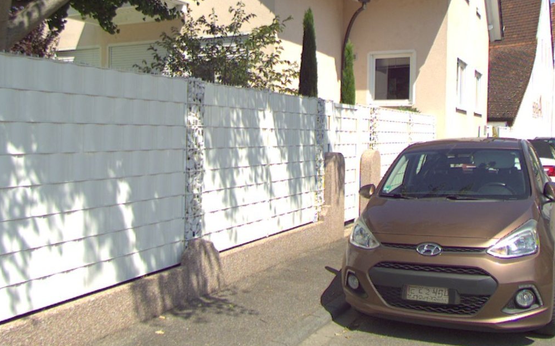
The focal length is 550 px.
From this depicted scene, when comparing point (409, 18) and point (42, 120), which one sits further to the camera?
point (409, 18)

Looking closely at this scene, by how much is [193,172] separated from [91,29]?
10671 millimetres

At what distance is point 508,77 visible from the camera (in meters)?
27.0

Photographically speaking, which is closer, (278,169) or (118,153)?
(118,153)

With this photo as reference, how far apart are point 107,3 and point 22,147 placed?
11.7ft

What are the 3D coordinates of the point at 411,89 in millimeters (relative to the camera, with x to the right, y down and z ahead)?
(3493, -2106, 14438)

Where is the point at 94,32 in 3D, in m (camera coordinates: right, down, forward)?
(-4.82, -3.56, 14.07)

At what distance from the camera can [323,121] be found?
762 centimetres

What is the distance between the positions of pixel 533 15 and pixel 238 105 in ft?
98.5

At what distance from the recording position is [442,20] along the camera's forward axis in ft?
45.4

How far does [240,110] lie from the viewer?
18.8 feet

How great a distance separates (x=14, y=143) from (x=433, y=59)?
486 inches

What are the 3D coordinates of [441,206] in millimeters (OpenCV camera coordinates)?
(1332, 258, 4583)

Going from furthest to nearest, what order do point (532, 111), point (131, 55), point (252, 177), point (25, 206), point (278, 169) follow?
point (532, 111) > point (131, 55) > point (278, 169) > point (252, 177) > point (25, 206)

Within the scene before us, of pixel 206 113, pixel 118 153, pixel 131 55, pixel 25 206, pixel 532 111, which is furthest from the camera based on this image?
pixel 532 111

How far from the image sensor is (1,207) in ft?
10.9

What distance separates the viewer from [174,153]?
15.7 feet

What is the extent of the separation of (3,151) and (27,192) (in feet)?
1.02

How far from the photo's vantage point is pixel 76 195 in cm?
384

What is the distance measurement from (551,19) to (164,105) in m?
35.4

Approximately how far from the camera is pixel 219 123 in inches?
213

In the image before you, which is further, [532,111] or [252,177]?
[532,111]

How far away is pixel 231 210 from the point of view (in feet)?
18.6
